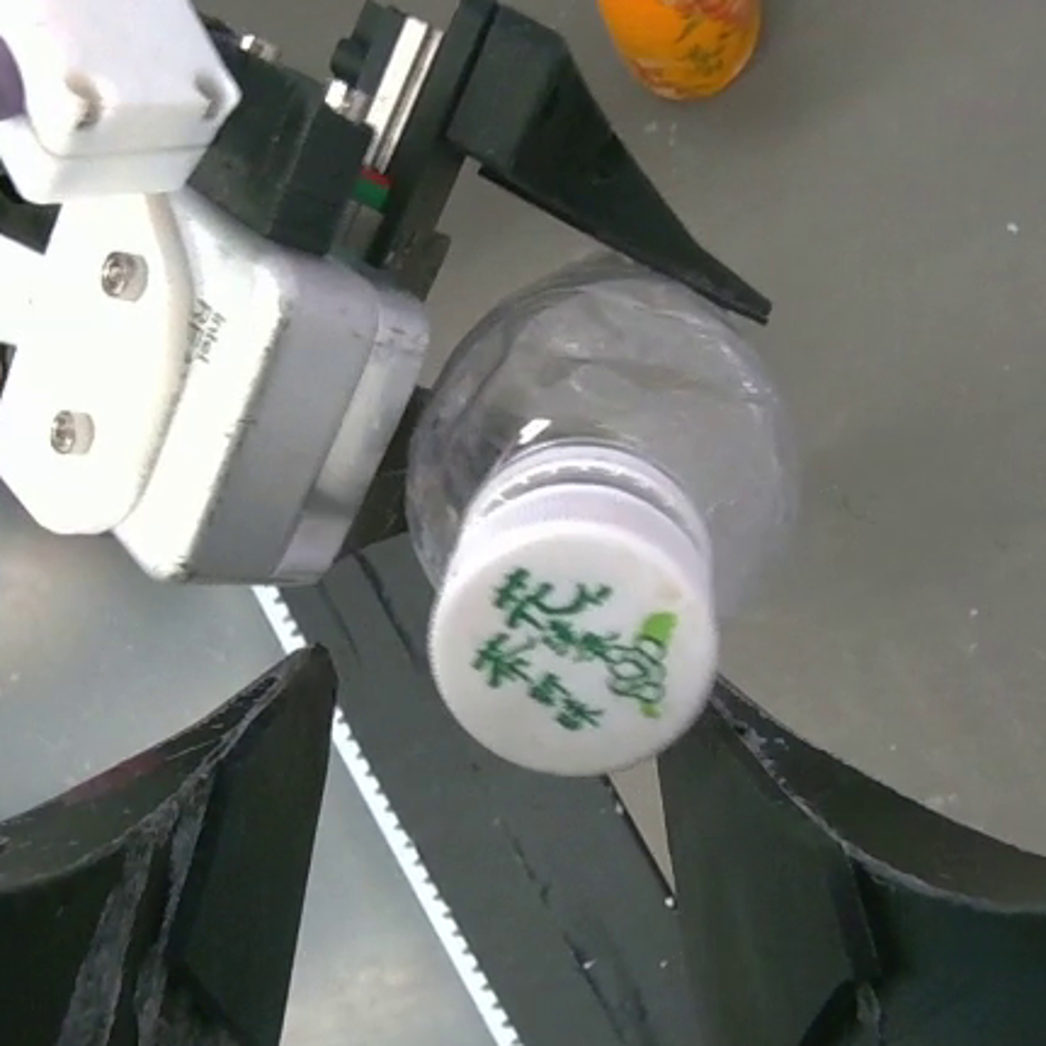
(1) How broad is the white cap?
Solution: 0.027 metres
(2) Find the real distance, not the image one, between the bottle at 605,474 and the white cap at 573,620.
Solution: 0.020 metres
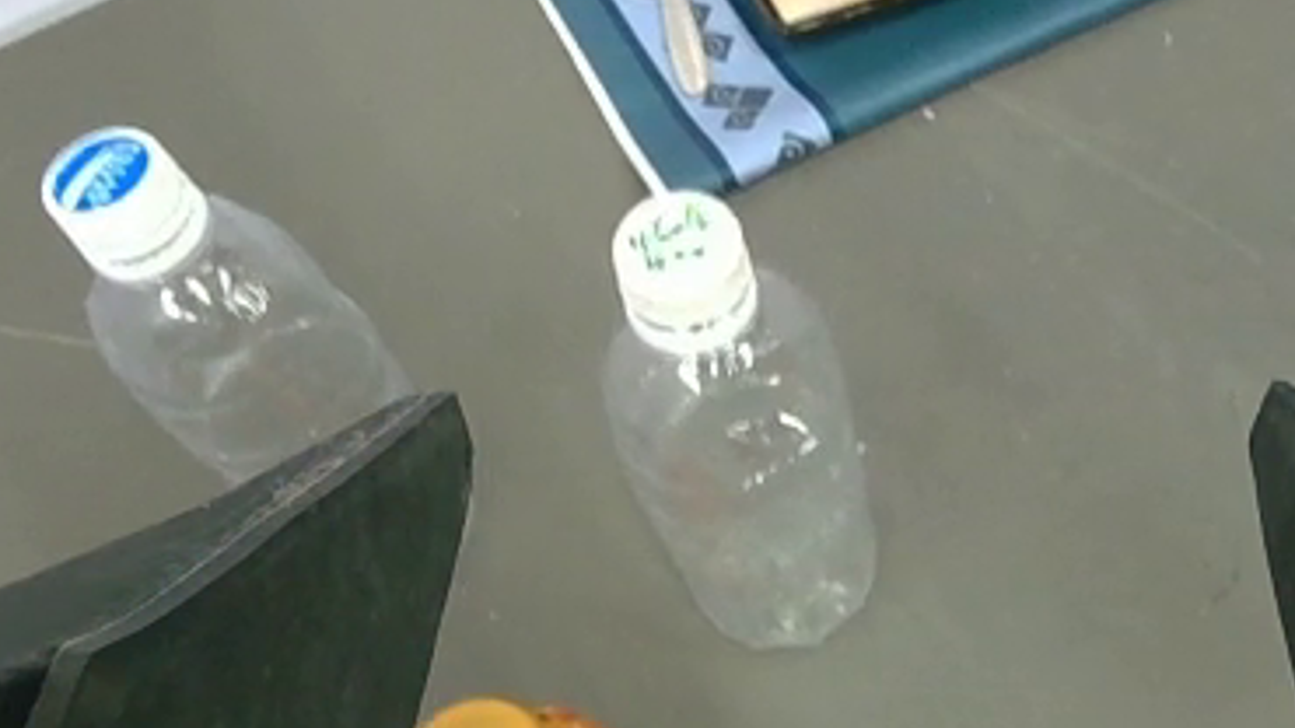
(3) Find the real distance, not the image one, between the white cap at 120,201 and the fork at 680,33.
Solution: 0.327 metres
